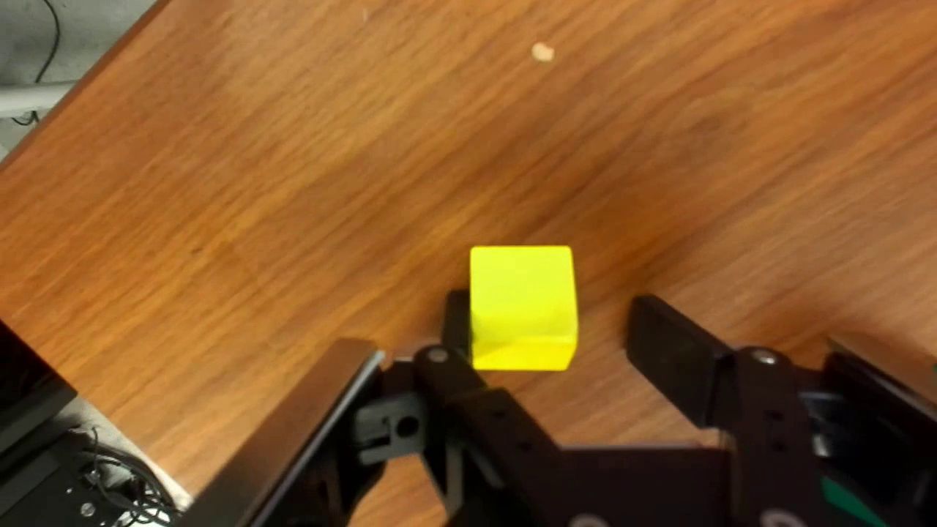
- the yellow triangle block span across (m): 0.030
